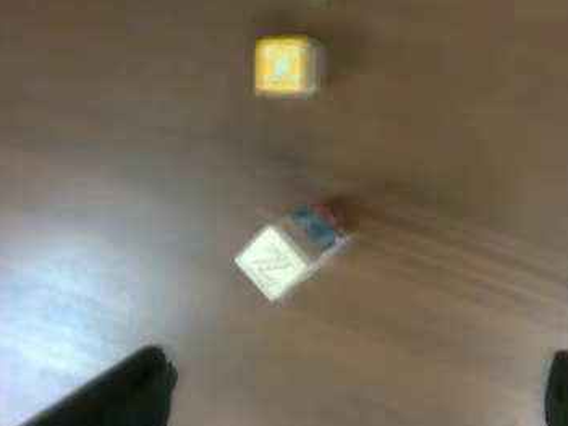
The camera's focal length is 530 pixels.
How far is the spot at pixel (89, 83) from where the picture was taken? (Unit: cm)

41.5

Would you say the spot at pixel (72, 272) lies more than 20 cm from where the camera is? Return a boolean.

True

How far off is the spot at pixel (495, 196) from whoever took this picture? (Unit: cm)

31.6

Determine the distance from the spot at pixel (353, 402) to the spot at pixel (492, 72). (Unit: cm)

24.3

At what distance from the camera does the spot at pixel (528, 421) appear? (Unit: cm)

32.9

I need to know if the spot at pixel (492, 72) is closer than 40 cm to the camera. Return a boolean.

True

